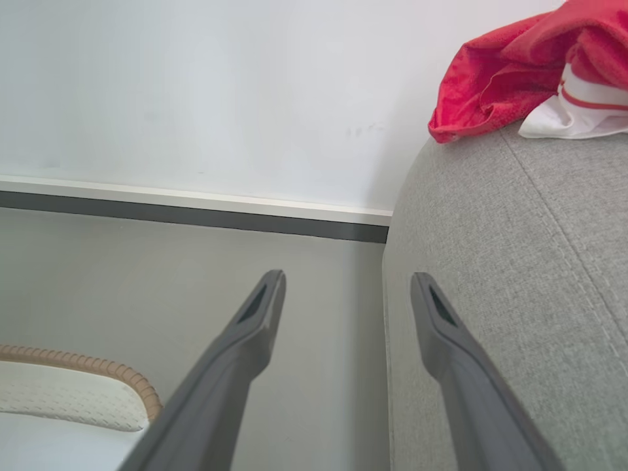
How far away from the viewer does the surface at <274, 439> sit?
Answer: 13.6 in
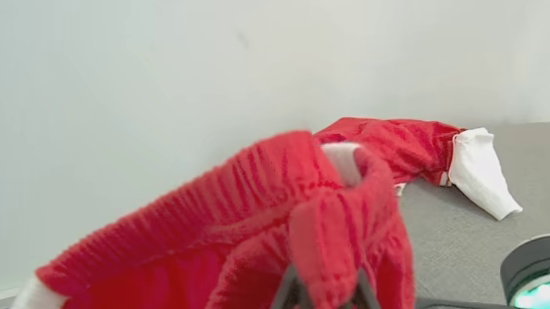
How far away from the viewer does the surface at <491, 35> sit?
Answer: 41.2 in
